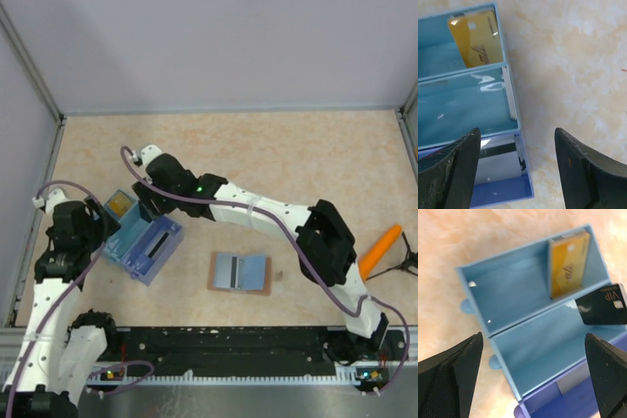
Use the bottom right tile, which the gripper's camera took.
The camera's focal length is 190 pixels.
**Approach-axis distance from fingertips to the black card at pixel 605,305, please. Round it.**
9 centimetres

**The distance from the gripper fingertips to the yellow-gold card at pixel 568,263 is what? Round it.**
13 centimetres

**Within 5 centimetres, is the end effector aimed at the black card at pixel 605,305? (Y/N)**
N

